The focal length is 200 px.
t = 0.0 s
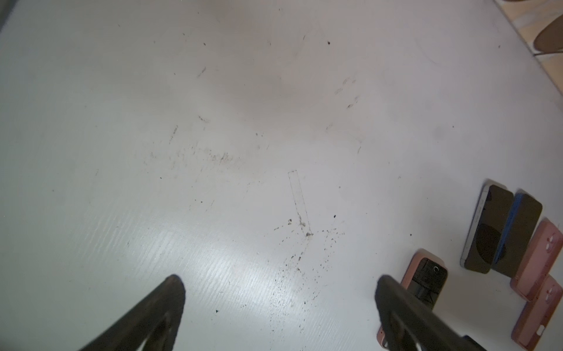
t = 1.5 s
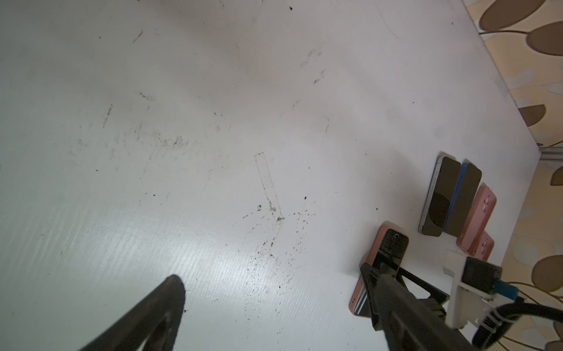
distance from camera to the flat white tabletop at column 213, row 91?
It's about 7.8 inches away.
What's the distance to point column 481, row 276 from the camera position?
I'd say 8.9 inches.
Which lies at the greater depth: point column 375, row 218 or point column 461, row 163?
Point column 461, row 163 is the more distant one.
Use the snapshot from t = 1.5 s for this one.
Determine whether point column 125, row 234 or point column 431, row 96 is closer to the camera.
The closer one is point column 125, row 234.
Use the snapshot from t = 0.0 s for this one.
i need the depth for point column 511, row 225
I'd say 14.3 inches.
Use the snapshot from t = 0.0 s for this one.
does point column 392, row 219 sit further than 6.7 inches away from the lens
Yes
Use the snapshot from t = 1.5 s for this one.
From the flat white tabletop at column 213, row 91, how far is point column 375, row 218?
I get 11.8 inches.
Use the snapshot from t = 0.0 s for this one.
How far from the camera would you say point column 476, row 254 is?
I'd estimate 13.6 inches.
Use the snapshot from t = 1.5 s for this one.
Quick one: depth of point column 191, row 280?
It's roughly 8.4 inches from the lens.
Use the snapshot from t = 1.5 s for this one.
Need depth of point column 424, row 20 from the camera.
12.3 inches from the camera.
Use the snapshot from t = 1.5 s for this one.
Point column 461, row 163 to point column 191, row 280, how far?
Best guess: 21.0 inches.
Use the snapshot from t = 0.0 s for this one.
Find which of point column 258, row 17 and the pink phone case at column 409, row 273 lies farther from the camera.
That would be the pink phone case at column 409, row 273.
